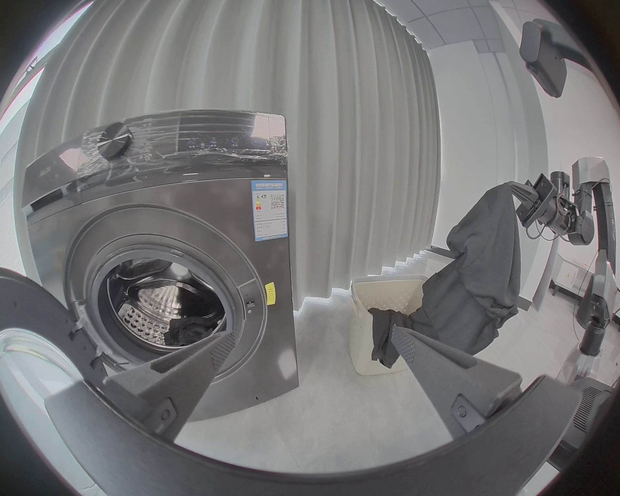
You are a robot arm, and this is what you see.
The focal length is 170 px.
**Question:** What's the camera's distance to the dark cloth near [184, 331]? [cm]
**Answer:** Approximately 39.1 centimetres

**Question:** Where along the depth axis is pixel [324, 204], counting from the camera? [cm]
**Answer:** Approximately 89.3 centimetres

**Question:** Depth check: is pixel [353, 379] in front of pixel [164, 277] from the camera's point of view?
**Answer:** No

